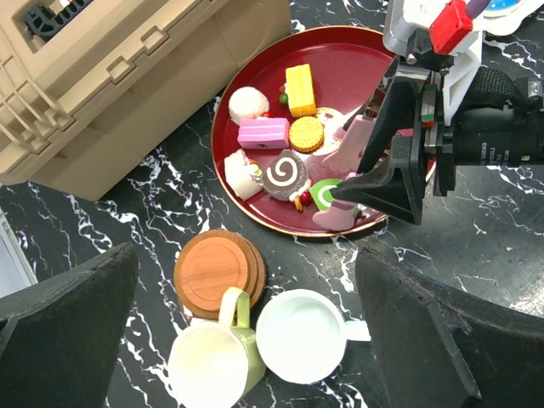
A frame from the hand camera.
Please verify whether the lens is less than 13 inches from the yellow slice at (301, 89).
=> Nope
Please verify whether the lens is less than 7 inches from the white mug at (301, 336).
=> Nope
Please verify whether the lens is less than 7 inches from the pale yellow mug at (216, 362).
=> Nope
Please verify whether the lens is less than 40 inches from the pink cake slice at (263, 133).
=> Yep
Please verify whether the lens is less than 34 inches from the cookie at (307, 133).
=> Yep
Please verify whether the lens is less than 10 inches from the white dome at (247, 104).
=> Nope
How much distance separates the camera from the brown swirl roll at (285, 172)? I need it in inches.
=> 18.2 inches
